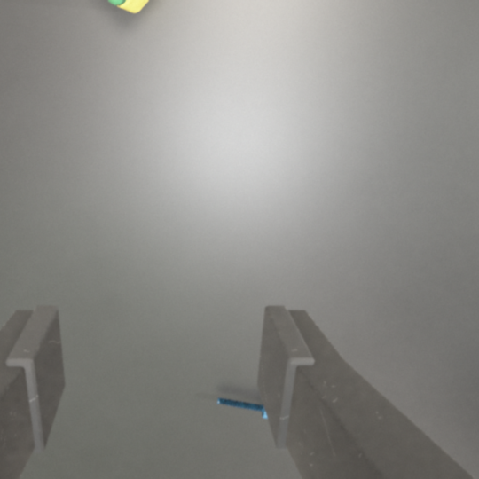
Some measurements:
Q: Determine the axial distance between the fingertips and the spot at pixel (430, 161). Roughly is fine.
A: about 9 cm
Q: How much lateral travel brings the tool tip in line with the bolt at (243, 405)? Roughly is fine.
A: 4 cm to the right
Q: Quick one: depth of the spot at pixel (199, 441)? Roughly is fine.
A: about 27 cm
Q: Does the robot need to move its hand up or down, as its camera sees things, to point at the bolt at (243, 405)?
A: down
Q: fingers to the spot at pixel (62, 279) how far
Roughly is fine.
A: about 14 cm
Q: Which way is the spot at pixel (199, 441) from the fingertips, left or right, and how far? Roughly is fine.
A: 2 cm to the right
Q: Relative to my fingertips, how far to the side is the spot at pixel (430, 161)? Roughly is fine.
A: 12 cm to the right
